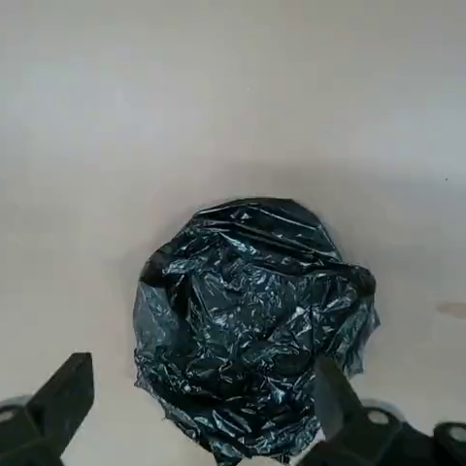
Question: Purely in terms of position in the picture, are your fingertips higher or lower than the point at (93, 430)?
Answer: Higher.

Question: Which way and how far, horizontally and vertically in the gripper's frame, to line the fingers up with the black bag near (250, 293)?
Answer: Right: 4 cm / down: 8 cm.

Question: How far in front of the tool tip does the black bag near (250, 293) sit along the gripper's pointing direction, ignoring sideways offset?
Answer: Around 37 cm.

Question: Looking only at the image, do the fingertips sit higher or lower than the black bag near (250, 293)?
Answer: Lower.

